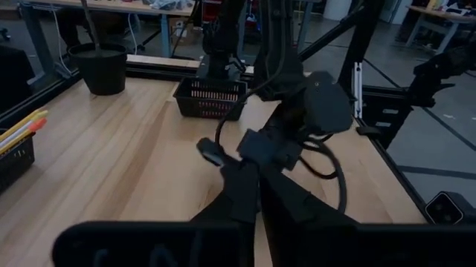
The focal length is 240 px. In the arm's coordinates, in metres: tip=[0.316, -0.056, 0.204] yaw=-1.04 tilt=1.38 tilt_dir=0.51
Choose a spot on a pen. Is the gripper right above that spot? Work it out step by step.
Pen: at (37, 124)
Going straight down, the gripper lands: below the image
Error right in the image ~ -0.301 m
Error up in the image ~ 0.231 m
Image right, in the arm's axes = (cos(yaw), sin(yaw)) = (cos(-1.04), sin(-1.04)) = (0.506, -0.862)
Image up, in the arm's axes = (-sin(yaw), cos(yaw)) = (0.862, 0.506)
Move = error right * image right + error up * image up = -0.301 * (0.506, -0.862) + 0.231 * (0.862, 0.506) = (0.047, 0.376) m
Goal = tip + move = (0.316, -0.056) + (0.047, 0.376) = (0.363, 0.320) m
Length of the move = sqrt(0.047**2 + 0.376**2) = 0.379 m
Lined up (within 0.02 m)? 0.379 >= 0.02, so no
